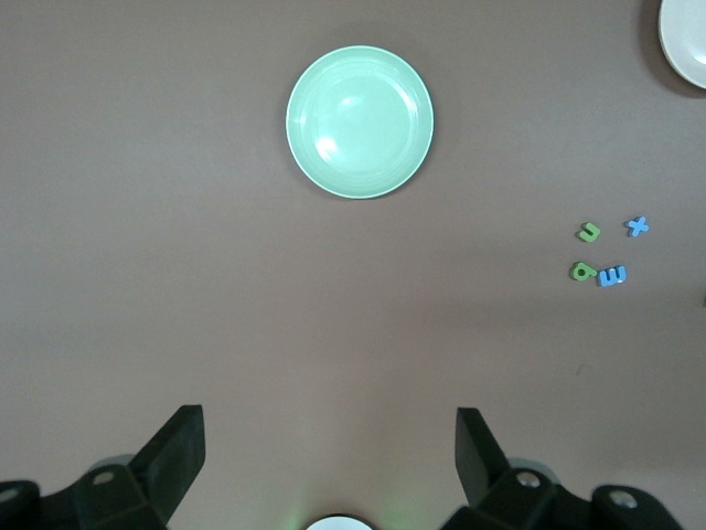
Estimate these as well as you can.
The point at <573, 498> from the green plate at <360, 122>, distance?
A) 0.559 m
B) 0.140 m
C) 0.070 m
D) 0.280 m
A

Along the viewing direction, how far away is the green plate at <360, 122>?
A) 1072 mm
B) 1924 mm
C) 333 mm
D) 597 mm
D

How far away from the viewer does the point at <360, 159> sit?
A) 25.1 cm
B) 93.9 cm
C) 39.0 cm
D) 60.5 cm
D

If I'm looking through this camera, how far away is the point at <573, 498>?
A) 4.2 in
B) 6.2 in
A

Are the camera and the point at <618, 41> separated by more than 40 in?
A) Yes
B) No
B

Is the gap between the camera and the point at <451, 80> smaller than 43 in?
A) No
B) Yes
B

